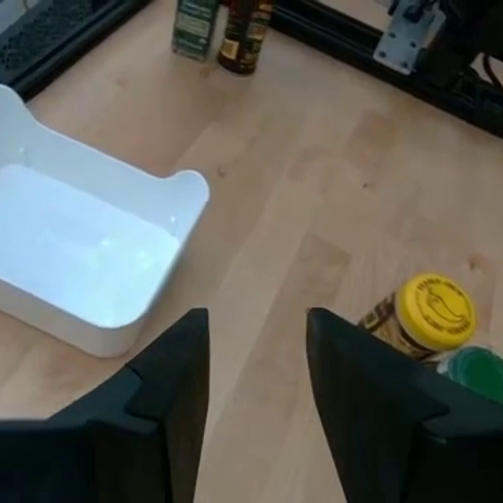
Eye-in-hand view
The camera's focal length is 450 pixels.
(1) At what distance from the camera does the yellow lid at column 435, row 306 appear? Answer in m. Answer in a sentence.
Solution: The yellow lid at column 435, row 306 sits about 0.277 m away.
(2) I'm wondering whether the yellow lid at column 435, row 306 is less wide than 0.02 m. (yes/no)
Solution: no
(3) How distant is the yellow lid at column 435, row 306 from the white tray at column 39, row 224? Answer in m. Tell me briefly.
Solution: ~0.300 m
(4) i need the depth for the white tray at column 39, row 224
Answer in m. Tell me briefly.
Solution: 0.372 m.
